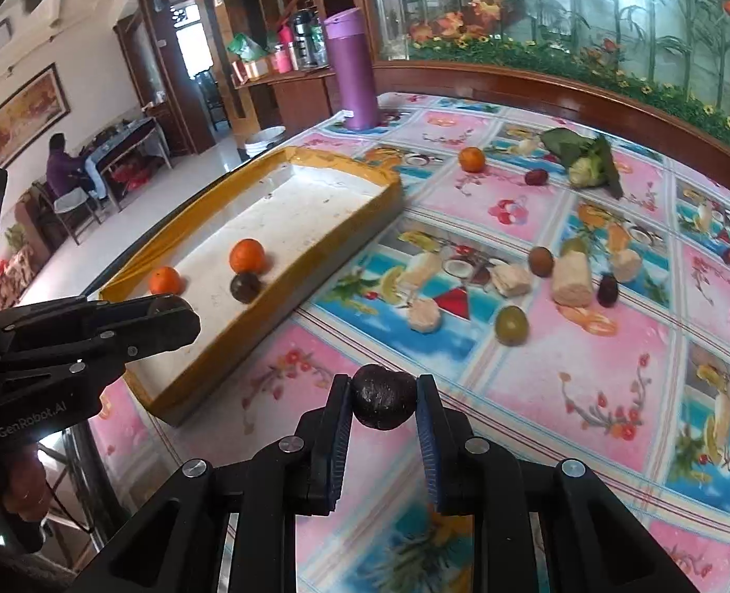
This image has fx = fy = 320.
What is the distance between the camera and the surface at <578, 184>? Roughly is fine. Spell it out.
thirty centimetres

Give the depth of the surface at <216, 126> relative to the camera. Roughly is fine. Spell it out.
three hundred seventy-seven centimetres

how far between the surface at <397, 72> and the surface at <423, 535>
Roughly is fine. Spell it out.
one hundred fifty-four centimetres

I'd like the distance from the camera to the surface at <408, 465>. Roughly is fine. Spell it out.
sixteen centimetres

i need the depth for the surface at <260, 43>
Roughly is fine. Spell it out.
one hundred fifty-one centimetres

